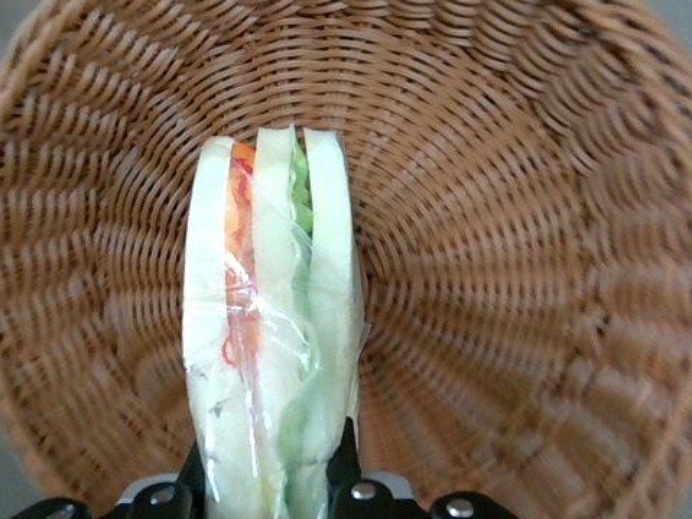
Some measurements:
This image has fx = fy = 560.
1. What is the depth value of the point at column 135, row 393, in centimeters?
Approx. 26.7 cm.
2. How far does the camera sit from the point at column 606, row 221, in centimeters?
Approx. 22.5 cm.
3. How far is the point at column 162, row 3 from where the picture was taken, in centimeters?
Approx. 20.9 cm.
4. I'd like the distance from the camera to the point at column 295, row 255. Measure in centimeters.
Approx. 17.1 cm.
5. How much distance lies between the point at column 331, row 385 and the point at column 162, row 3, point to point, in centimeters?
Approx. 15.8 cm.
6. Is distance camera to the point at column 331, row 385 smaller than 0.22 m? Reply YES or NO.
YES.
